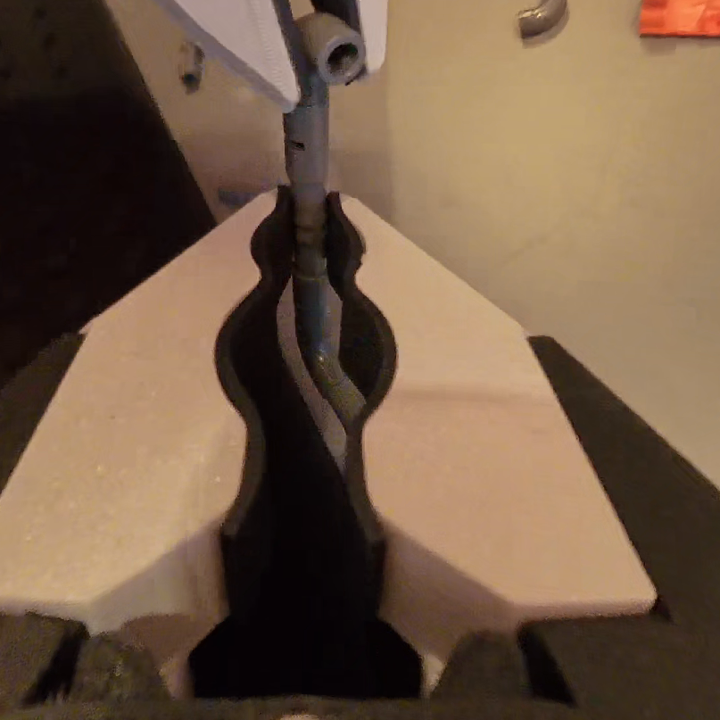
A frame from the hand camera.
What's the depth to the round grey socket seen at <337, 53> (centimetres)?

10.0

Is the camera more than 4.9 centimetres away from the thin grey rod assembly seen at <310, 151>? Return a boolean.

True

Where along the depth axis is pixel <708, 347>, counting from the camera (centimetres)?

18.4

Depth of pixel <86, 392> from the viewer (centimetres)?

8.4

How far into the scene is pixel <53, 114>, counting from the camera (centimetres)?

25.9

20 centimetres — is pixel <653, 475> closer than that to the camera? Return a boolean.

True

